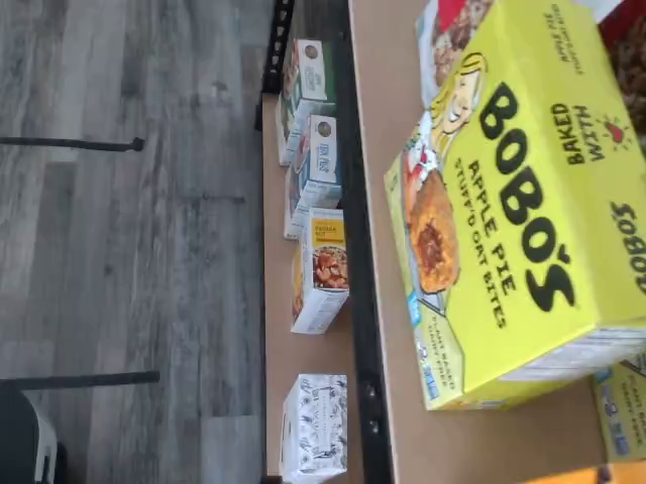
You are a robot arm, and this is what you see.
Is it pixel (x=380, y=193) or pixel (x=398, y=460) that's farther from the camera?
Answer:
Pixel (x=380, y=193)
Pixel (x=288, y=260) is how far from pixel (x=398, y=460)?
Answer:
30.3 inches
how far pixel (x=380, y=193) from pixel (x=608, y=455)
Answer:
8.0 inches
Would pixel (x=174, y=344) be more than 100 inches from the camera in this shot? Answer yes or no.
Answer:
No
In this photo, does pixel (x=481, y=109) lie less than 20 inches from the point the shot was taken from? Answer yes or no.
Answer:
Yes
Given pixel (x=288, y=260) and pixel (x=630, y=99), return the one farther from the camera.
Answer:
Pixel (x=288, y=260)
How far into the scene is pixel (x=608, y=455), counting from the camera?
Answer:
13.5 inches
